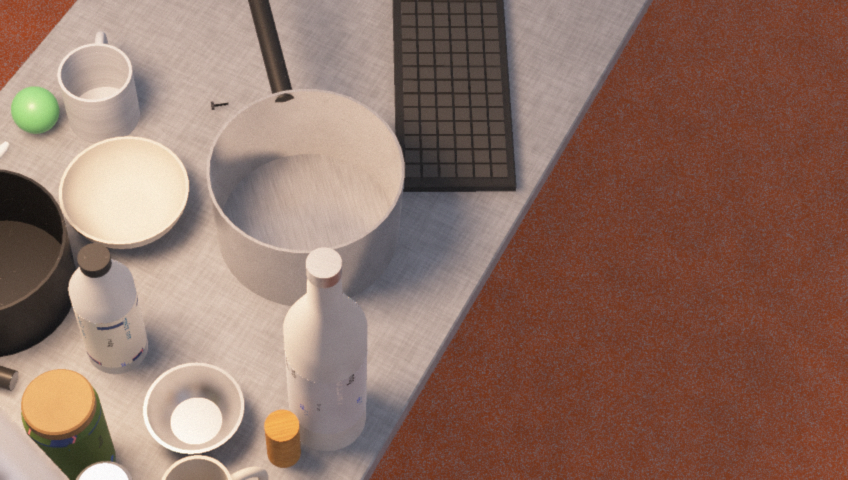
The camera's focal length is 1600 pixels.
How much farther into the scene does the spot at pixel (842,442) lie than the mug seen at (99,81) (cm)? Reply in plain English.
Estimated 66 cm.

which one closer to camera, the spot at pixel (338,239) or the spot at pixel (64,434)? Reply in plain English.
The spot at pixel (64,434) is the nearer one.

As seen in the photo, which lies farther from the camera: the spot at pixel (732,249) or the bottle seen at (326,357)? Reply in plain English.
Farther: the spot at pixel (732,249)

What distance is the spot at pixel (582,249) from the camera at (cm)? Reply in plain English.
262 cm or so.

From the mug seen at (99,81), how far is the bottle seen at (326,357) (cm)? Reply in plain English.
I'd say 54 cm.

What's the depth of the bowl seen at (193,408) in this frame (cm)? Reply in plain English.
Somewhere near 160 cm.

